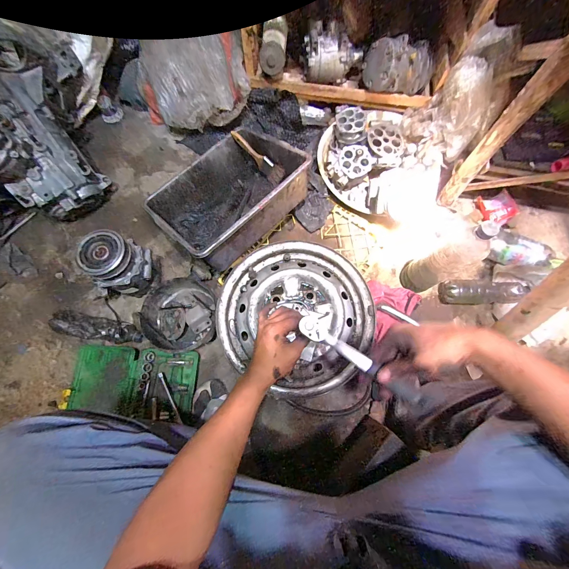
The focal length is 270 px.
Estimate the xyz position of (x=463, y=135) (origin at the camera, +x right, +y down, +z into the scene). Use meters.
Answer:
(0.493, -0.409, 0.749)

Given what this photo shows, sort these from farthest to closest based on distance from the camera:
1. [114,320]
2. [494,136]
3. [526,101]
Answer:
1. [114,320]
2. [494,136]
3. [526,101]

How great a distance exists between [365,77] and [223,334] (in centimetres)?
83.4

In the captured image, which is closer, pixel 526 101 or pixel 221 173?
pixel 526 101

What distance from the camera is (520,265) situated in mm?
720

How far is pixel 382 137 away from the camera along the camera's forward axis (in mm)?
792

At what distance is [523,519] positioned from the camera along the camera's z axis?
303 millimetres

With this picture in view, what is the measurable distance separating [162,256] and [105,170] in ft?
1.205

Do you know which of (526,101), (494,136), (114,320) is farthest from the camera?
(114,320)

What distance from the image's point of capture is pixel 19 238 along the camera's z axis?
0.798 m

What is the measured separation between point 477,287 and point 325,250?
423mm

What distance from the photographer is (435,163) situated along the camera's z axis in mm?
824

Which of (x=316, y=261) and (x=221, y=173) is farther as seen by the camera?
(x=221, y=173)

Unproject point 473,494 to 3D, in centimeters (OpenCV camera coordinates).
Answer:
(23.7, 26.3, 34.1)

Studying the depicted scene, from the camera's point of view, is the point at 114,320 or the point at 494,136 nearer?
the point at 494,136

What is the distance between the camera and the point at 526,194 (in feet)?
2.777

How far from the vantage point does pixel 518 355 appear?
0.299m

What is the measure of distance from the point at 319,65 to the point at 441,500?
1.010m

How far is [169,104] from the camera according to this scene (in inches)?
33.77

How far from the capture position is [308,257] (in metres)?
0.695

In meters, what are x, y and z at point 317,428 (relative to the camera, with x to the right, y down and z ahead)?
(0.082, 0.358, 0.676)

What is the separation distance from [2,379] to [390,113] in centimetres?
134.7

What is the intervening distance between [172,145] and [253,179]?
13.49 inches
